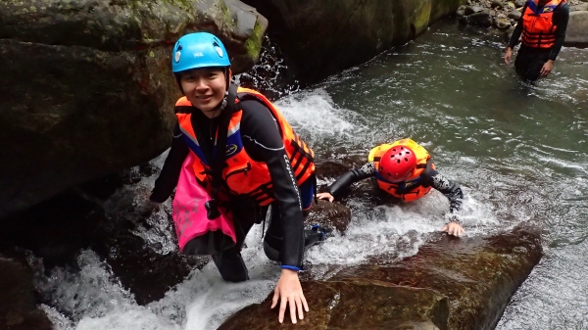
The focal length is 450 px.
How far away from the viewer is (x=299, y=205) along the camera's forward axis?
2521mm

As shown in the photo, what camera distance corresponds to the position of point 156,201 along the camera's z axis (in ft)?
10.4

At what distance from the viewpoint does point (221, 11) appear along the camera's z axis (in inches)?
168

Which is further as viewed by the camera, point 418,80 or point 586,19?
point 586,19

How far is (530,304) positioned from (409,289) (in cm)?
157

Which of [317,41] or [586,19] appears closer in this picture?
[317,41]

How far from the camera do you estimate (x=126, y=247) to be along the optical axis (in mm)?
3963

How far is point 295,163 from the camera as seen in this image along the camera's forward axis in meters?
3.00

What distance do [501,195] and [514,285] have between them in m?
1.56

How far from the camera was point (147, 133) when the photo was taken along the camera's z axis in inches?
138

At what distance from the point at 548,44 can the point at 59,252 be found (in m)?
7.43

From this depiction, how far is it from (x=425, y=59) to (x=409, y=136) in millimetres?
3201

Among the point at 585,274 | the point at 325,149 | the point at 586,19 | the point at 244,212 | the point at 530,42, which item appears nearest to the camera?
the point at 244,212

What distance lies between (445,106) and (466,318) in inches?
188

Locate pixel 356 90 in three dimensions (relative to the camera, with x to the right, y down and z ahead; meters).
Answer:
(1.05, -1.26, 7.64)

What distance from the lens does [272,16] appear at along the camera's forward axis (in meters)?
6.73

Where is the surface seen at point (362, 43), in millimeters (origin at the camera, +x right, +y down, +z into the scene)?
(1261, -2249, 8352)

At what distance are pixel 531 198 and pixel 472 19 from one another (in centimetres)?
707

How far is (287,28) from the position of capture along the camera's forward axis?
6.96m

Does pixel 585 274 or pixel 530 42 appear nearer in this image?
pixel 585 274

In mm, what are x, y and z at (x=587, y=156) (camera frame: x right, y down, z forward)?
(3893, -117, 5984)

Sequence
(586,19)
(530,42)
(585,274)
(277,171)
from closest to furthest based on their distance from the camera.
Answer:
(277,171) < (585,274) < (530,42) < (586,19)

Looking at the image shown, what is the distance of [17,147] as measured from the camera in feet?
9.73
